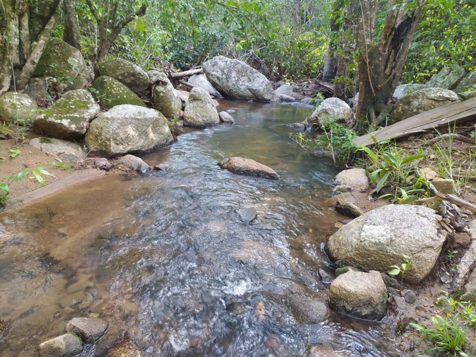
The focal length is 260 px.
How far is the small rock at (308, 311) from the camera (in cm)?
225.2
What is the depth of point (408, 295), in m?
2.279
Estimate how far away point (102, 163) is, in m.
4.613
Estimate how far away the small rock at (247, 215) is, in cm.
364.3
